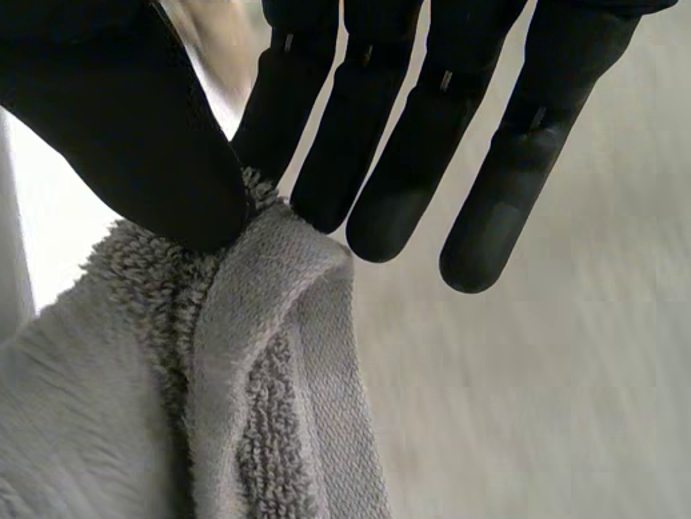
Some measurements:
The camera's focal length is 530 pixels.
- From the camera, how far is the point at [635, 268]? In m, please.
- 0.586 m, roughly.
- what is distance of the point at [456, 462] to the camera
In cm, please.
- Estimated at 58.4 cm.
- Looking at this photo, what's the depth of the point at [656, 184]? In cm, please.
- Close to 60.6 cm.
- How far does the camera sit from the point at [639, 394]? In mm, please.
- It's roughly 546 mm from the lens.
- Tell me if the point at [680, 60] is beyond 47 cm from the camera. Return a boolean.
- true
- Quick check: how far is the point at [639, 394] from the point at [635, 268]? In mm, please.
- I'd say 134 mm.
